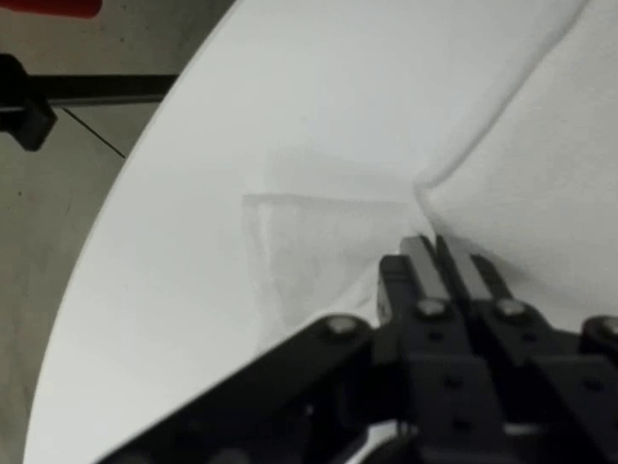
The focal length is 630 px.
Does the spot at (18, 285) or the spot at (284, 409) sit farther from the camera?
Ranking the spot at (18, 285) and the spot at (284, 409) by depth, the farther comes out as the spot at (18, 285).
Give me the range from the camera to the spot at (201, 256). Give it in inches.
From the lens, the spot at (201, 256) is about 8.9 inches away.
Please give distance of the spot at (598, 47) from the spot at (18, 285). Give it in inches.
The distance from the spot at (598, 47) to the spot at (18, 285) is 61.6 inches.
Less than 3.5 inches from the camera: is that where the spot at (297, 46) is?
No.
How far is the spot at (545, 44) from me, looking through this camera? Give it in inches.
The spot at (545, 44) has a depth from the camera of 6.1 inches.
